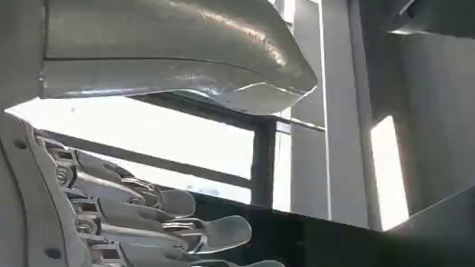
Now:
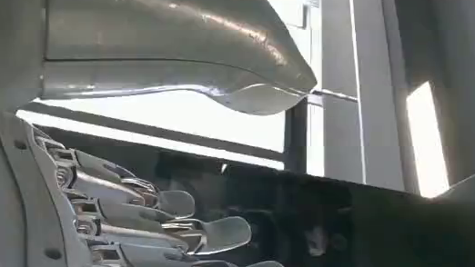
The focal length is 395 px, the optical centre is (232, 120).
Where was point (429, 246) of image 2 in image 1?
out of view
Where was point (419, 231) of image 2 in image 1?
[367, 264]
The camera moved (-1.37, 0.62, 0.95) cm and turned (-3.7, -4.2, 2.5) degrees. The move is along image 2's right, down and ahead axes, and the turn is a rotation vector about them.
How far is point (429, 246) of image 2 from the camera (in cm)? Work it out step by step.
In image 1: out of view, so can't triangulate
Estimated depth ~ 42.9 cm
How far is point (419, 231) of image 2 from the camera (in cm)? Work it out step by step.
In image 1: (367, 264)
Lens distortion: small
Without the rotation = (367, 264) rotated by (3.7, 4.2, -2.5) degrees = (403, 233)
Shift in x = 403 - 419 = -16 px
Pixels from centre = 403 - 232 = 171 px
Depth = (focal length * move right - pixels from centre * move ahead) / shift = (395 * (-1.37) - 171 * 0.95) / (-16) = (-541.15 - 162.45) / (-16) = -703.6 / (-16) = 44.0 cm
